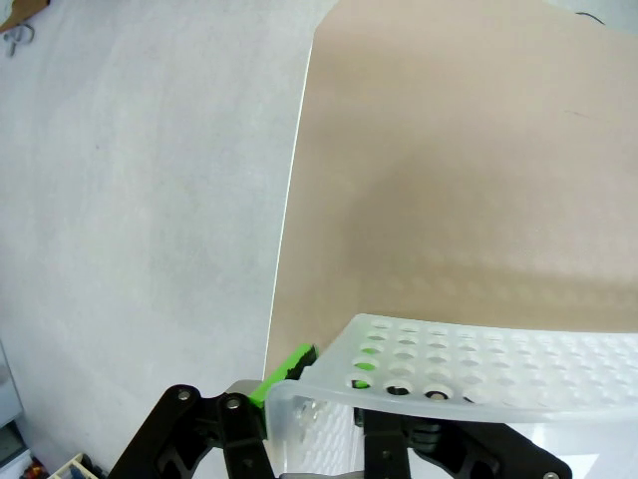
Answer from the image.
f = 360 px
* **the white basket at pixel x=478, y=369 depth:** 0.105 m
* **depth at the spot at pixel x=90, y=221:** 1.433 m
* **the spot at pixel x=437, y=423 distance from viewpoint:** 0.089 m
